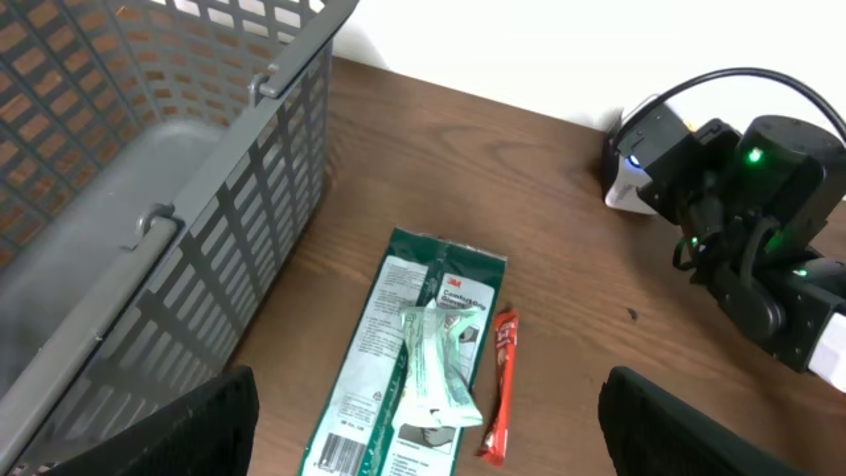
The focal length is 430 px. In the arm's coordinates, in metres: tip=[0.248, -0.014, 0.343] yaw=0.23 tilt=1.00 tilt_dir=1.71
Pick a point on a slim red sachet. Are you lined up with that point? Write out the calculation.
Slim red sachet: at (492, 451)
Spot straight below the gripper: (364, 469)
Gap right in the picture ≈ 0.117 m
Gap up in the picture ≈ 0.016 m
Picture right, in the arm's axes = (cos(yaw), sin(yaw)) = (cos(0.23), sin(0.23)) = (0.974, 0.228)
Picture up, in the arm's axes = (-sin(yaw), cos(yaw)) = (-0.228, 0.974)
Move = gap right * picture right + gap up * picture up = 0.117 * (0.974, 0.228) + 0.016 * (-0.228, 0.974) = (0.110, 0.042) m
Target = tip + move = (0.248, -0.014) + (0.110, 0.042) = (0.358, 0.028) m
Length of the move = sqrt(0.110^2 + 0.042^2) = 0.118 m
Lined up (within 0.02 m)? 0.118 >= 0.02, so no
